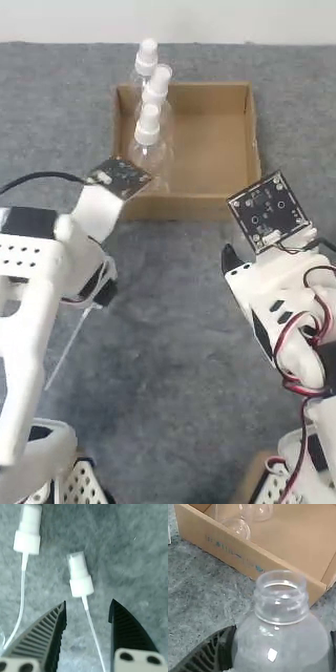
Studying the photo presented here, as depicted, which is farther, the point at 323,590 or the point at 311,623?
the point at 323,590

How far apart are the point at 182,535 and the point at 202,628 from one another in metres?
0.10

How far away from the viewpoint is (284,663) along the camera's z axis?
11.2 cm

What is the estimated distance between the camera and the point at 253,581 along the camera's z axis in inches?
11.27

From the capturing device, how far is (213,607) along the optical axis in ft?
0.88

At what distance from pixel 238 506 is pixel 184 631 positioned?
0.13 metres

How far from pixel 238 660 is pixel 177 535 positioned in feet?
0.71

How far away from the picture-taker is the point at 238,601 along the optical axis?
0.897 feet

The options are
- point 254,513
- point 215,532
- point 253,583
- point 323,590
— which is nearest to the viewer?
point 323,590

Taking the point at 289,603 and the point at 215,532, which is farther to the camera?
the point at 215,532

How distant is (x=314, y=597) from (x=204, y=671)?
16.3cm

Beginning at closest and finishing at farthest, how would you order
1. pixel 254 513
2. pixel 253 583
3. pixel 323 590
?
pixel 323 590 → pixel 253 583 → pixel 254 513

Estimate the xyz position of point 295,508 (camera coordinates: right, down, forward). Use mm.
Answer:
(54, -99, 340)

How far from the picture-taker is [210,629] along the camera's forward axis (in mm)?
256

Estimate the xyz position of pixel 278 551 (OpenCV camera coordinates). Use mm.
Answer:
(29, -42, 306)

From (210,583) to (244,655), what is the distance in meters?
0.17

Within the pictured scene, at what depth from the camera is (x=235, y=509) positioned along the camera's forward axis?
0.28 metres

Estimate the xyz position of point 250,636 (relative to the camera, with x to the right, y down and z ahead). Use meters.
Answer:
(-0.001, 0.021, 0.118)

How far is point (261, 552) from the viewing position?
0.24m

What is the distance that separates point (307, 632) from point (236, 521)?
0.22 metres

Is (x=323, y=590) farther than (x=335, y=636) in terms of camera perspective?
Yes

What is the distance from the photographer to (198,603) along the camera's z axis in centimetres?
26.8

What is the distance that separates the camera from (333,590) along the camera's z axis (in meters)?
0.29
